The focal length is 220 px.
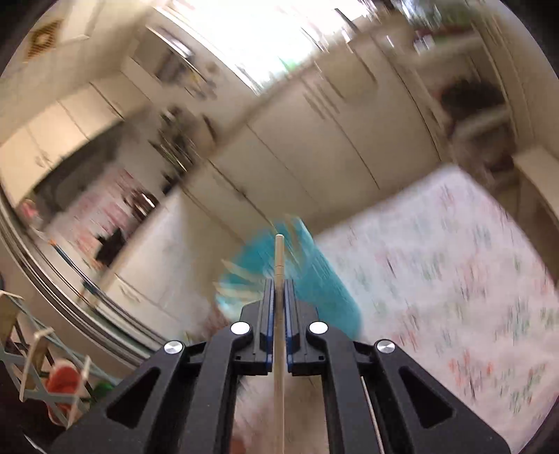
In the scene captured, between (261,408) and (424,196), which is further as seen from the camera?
(424,196)

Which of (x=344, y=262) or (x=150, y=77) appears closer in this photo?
(x=344, y=262)

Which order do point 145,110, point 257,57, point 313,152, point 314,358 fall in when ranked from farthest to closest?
point 145,110 → point 257,57 → point 313,152 → point 314,358

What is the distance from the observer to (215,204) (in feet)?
5.032

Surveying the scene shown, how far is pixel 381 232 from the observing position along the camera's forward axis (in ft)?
1.209

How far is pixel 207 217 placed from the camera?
5.124 ft

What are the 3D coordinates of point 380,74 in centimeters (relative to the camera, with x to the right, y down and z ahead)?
(42.9, -67.8, 65.4)

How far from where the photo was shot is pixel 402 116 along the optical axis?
75.6cm

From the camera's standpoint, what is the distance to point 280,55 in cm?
113.2

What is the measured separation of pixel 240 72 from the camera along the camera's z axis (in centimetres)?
124.7

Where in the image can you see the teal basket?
(314, 279)

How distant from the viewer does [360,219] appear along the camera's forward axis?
1.425 ft

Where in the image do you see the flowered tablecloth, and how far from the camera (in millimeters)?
(454, 262), 225 millimeters

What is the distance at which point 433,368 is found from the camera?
0.159m

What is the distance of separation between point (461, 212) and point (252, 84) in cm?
158.2

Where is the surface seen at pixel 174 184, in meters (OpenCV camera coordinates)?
(-0.839, -0.391, 1.530)

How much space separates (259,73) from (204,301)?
62.46 inches

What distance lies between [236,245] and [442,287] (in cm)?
157.4

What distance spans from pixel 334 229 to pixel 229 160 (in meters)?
0.957

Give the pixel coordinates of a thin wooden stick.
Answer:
[280,265]
